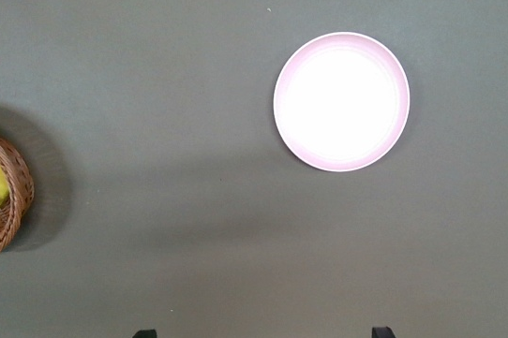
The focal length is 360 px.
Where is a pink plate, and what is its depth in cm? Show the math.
Position in the image: (341, 92)
Endpoints: (341, 33), (341, 170)
Apparent size = 170 - 33 = 137 px
True size ≈ 19.6 cm
Distance = focal length × true size / apparent size = 360 × 19.6 / 137 = 51.5 cm
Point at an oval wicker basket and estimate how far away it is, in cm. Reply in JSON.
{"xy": [2, 221], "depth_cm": 57.6}
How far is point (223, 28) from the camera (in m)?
0.52
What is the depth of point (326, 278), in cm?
61.7
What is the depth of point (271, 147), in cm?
56.5
